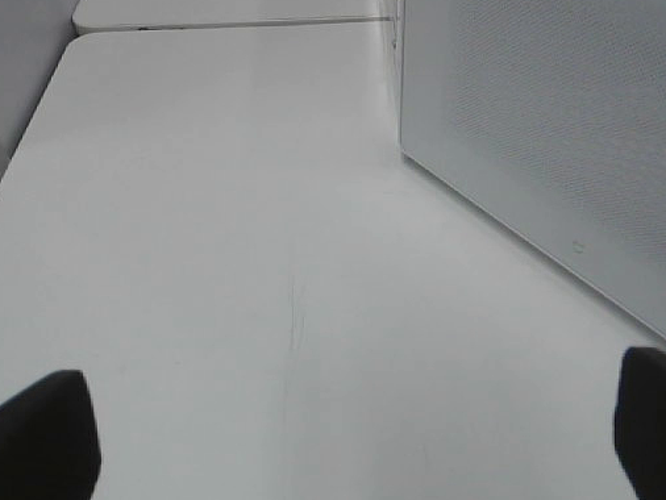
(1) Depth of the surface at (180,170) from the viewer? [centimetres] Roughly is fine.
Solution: 57 cm
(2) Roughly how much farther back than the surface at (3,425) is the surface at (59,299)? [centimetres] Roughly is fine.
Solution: 38 cm
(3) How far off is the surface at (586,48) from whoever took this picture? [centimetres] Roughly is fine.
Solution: 35 cm
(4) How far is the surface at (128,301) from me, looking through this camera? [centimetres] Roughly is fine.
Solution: 47 cm
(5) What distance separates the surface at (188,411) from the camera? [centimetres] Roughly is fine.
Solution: 41 cm
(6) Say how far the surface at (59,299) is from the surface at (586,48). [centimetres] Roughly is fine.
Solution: 39 cm
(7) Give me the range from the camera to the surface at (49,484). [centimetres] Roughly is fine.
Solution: 11 cm
